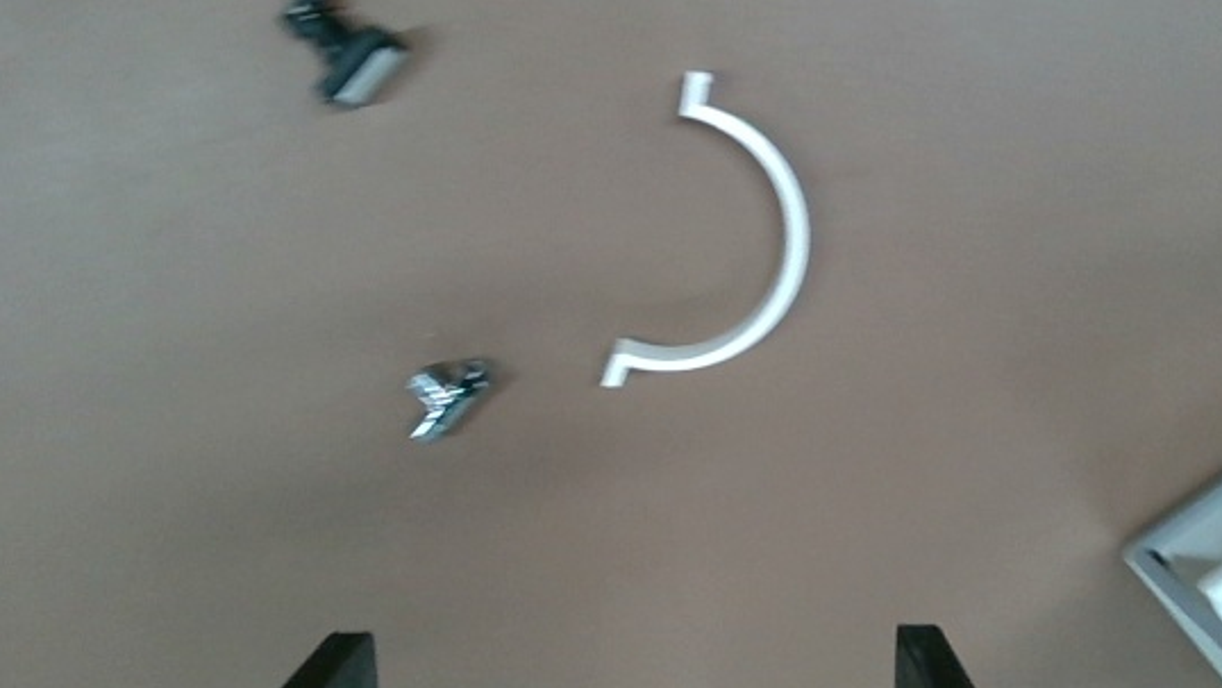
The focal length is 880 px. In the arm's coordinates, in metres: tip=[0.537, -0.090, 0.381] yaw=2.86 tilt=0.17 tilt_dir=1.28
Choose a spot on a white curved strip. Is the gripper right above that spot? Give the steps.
White curved strip: at (630, 353)
Spot straight below the gripper: (678, 256)
Error right in the image ≈ -0.030 m
Error up in the image ≈ -0.058 m
Image right, in the arm's axes = (cos(yaw), sin(yaw)) = (cos(2.86), sin(2.86)) = (-0.961, 0.278)
Image up, in the arm's axes = (-sin(yaw), cos(yaw)) = (-0.278, -0.961)
Move = error right · image right + error up · image up = -0.030 · (-0.961, 0.278) + (-0.058) · (-0.278, -0.961) = (0.045, 0.047) m
Goal = tip + move = (0.537, -0.090) + (0.045, 0.047) = (0.582, -0.043) m
Length of the move = √(0.045² + 0.047²) = 0.065 m
Lined up (within 0.02 m)? 0.065 ≥ 0.02, so no
